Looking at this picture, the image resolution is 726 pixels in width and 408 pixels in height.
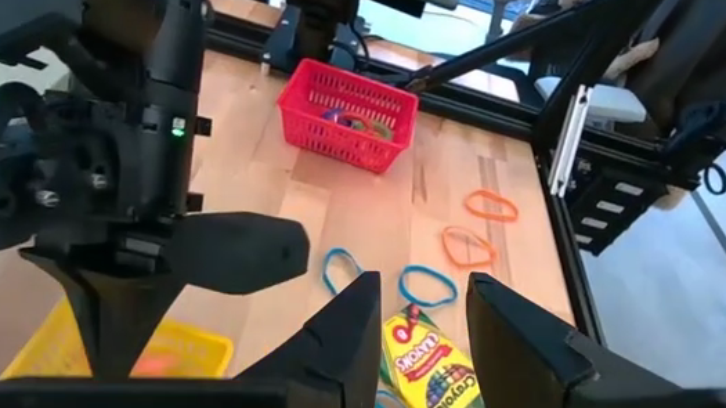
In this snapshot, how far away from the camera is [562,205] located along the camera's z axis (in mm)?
585

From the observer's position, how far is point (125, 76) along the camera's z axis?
7.34 inches

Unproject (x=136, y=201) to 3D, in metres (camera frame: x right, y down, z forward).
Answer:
(-0.097, -0.001, 0.194)

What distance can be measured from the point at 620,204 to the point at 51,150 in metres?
0.761

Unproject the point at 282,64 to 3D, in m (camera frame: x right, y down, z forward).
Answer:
(-0.107, -0.188, 0.610)

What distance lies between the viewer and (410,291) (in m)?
0.437

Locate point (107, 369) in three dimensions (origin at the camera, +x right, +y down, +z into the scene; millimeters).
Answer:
(-130, 85, 230)

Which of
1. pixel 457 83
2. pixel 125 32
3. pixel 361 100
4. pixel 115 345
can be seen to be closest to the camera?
pixel 125 32

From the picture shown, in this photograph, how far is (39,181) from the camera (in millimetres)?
164

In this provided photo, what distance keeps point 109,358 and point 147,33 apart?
0.521ft

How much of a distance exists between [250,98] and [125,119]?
15.77 inches

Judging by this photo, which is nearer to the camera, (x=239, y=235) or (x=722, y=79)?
(x=239, y=235)

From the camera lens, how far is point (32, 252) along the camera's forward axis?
0.700 ft

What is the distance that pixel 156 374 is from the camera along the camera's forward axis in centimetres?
32.6

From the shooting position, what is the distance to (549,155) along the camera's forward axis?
642mm

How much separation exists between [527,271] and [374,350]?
1.486 ft

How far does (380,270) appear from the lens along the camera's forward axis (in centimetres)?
44.6

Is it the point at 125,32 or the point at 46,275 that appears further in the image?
the point at 46,275

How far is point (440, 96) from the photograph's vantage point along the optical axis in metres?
0.684

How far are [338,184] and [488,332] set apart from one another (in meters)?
0.431

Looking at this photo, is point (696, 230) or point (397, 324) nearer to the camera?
point (397, 324)

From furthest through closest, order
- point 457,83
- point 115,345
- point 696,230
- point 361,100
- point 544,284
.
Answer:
point 696,230 → point 457,83 → point 361,100 → point 544,284 → point 115,345

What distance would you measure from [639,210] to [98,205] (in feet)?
2.536
